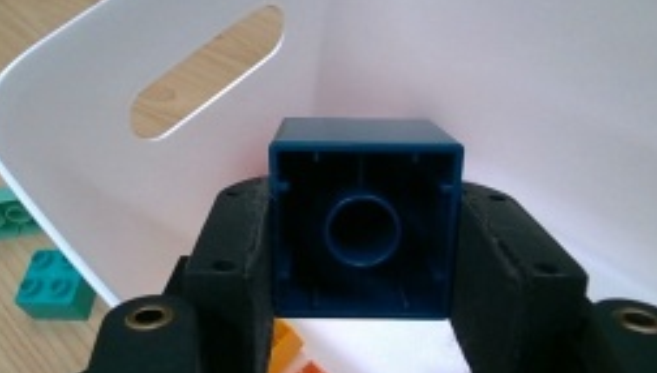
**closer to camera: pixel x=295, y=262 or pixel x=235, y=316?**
pixel x=235, y=316

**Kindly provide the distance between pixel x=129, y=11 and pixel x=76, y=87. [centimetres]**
3 centimeters

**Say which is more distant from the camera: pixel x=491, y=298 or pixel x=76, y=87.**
pixel x=76, y=87

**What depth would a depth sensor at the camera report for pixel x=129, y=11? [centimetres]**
20 centimeters

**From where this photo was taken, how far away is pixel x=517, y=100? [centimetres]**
25 centimeters

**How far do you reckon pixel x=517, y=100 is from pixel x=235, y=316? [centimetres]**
21 centimeters

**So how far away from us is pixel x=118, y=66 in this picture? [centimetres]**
20 centimeters

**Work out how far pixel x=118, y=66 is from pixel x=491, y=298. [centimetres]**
17 centimeters

